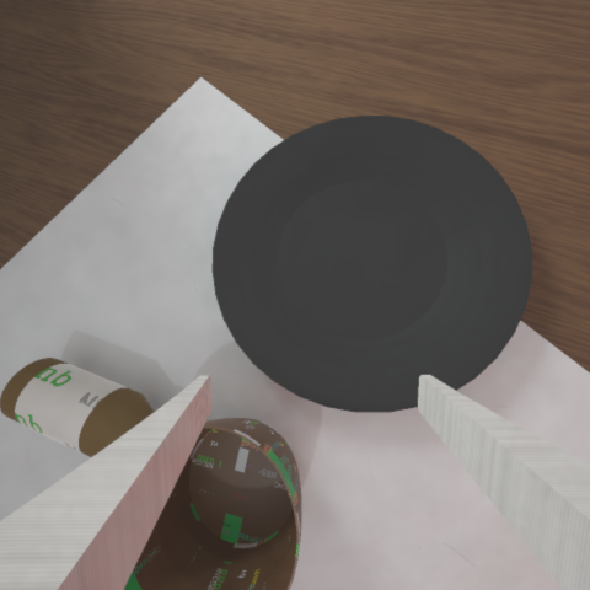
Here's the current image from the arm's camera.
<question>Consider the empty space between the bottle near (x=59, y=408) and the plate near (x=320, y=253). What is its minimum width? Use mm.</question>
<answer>73 mm</answer>
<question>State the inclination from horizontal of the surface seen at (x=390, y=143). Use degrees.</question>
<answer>21 degrees</answer>
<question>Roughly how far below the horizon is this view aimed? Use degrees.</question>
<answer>76 degrees</answer>
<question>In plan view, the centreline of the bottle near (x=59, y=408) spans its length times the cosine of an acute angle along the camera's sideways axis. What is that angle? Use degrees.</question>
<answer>18 degrees</answer>
